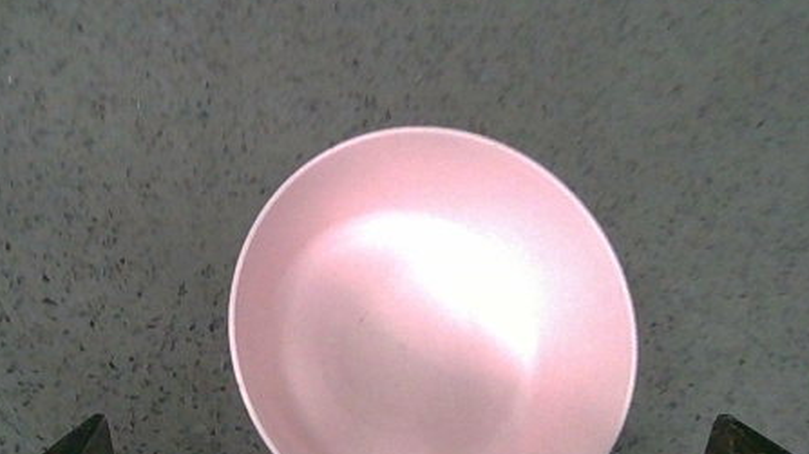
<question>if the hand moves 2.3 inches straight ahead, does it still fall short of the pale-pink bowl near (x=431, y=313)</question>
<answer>yes</answer>
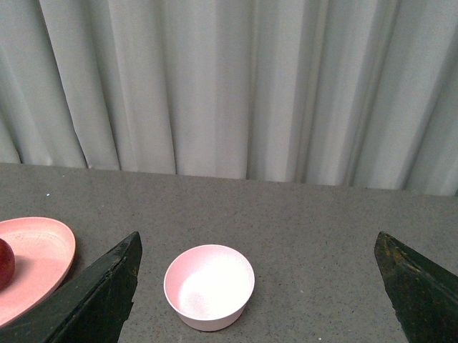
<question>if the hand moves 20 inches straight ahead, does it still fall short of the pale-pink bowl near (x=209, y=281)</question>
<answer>no</answer>
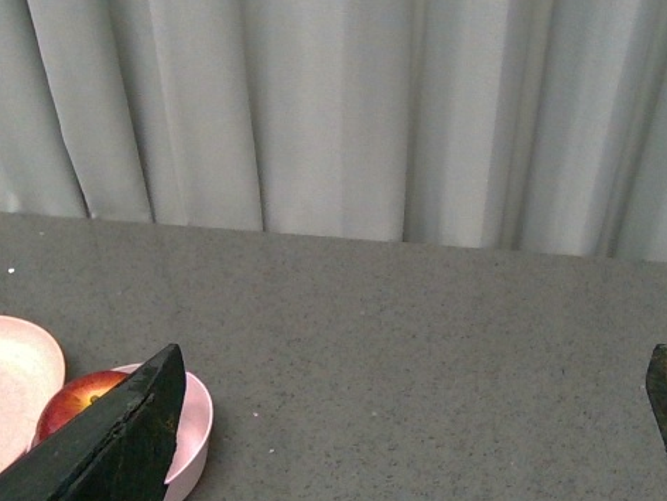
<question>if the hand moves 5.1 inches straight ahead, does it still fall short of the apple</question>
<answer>yes</answer>
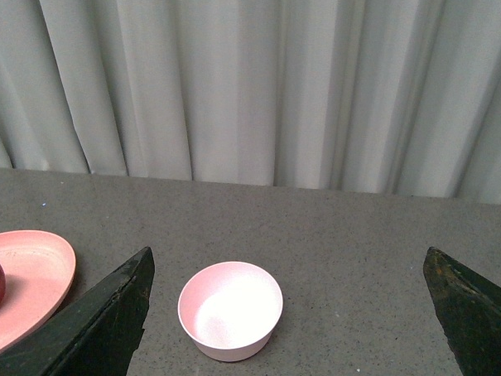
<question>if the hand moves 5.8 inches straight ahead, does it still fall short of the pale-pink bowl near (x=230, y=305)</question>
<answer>yes</answer>
